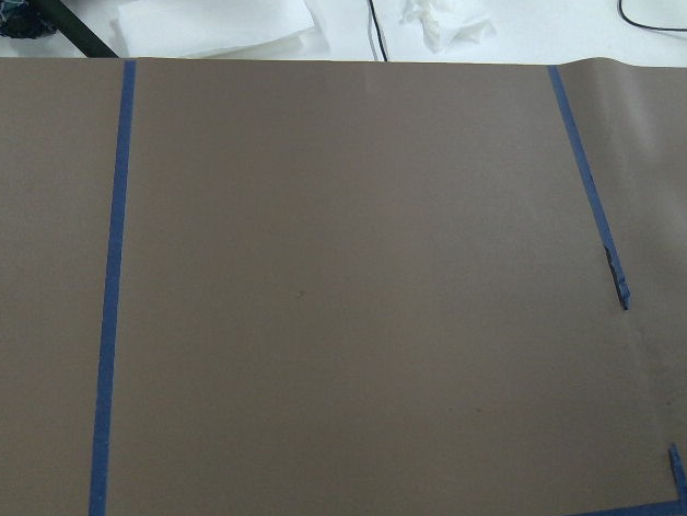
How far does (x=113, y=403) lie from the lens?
13.41 inches

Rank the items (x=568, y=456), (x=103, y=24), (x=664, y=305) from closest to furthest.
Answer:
(x=568, y=456)
(x=664, y=305)
(x=103, y=24)

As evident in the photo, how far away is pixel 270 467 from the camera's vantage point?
13.33 inches

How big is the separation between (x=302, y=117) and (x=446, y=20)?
32.0cm

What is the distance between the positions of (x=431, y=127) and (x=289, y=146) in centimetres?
13.0

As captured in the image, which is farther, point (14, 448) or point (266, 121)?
point (266, 121)

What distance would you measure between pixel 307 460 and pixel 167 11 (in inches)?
20.43

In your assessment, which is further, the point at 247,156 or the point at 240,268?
the point at 247,156

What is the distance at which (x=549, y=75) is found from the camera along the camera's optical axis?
1.638 ft

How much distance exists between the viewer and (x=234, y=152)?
1.392ft

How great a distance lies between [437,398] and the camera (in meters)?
0.370

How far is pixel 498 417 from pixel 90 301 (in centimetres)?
30.6

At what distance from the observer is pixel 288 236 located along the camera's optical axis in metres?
0.403

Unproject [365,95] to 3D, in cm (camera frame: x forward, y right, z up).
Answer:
(46.3, 2.0, 14.7)

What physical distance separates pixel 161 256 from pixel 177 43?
1.032ft

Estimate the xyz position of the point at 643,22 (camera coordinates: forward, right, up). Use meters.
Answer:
(0.705, 0.417, 0.327)

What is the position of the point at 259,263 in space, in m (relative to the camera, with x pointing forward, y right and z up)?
(0.391, -0.064, -0.004)

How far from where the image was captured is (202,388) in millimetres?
352

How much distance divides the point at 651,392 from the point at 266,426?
294 mm

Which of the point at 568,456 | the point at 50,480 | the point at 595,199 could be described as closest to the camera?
the point at 50,480

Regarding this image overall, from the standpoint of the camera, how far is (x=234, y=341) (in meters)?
0.366

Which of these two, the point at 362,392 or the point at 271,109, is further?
the point at 271,109

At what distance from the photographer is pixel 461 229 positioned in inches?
16.71
